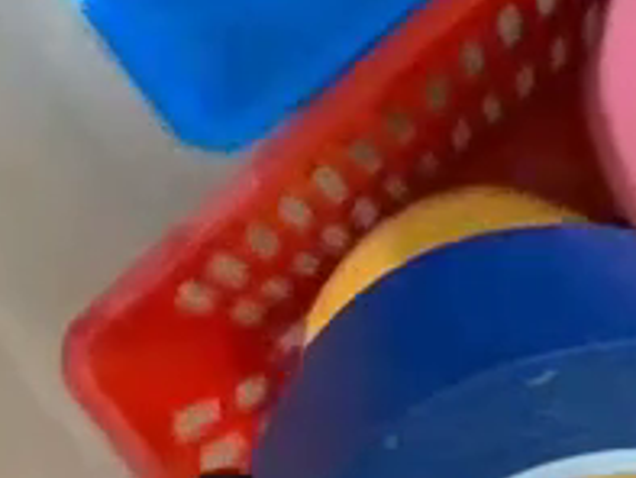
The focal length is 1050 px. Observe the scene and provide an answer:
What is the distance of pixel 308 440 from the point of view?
0.286 feet

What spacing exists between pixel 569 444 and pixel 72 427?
0.15m

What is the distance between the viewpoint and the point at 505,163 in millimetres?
194

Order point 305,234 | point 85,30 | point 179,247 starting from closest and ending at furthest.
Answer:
1. point 179,247
2. point 305,234
3. point 85,30

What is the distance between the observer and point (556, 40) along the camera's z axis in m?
0.17

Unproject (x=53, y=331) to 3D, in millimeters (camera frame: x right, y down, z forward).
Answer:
(-56, 19, 214)

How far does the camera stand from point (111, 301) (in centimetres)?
15.2

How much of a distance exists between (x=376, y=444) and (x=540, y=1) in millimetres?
99

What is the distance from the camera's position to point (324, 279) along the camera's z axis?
0.19 metres

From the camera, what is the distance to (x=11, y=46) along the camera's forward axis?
220mm

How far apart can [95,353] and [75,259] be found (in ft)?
0.21

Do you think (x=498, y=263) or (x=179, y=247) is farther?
(x=179, y=247)

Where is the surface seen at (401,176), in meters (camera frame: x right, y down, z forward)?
(0.013, -0.010, 0.177)

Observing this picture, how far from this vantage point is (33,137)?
218 millimetres

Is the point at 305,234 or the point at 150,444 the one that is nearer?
the point at 150,444

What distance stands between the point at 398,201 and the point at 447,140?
0.045ft

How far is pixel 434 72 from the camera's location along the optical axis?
0.15m
